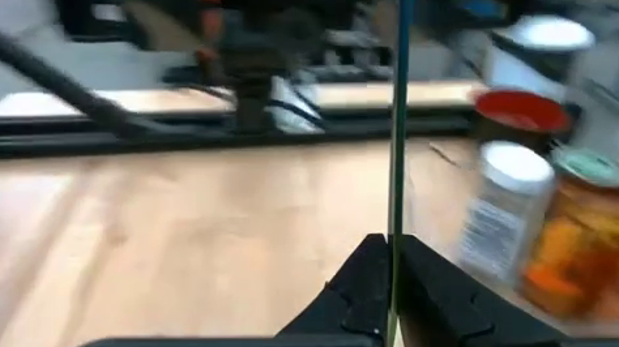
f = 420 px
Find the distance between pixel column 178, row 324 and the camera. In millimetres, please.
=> 324 millimetres
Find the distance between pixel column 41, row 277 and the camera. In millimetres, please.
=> 366 millimetres
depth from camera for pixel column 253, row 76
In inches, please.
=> 19.6 inches
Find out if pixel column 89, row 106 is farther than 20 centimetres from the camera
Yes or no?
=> Yes
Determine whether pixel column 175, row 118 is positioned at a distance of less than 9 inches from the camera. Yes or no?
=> No
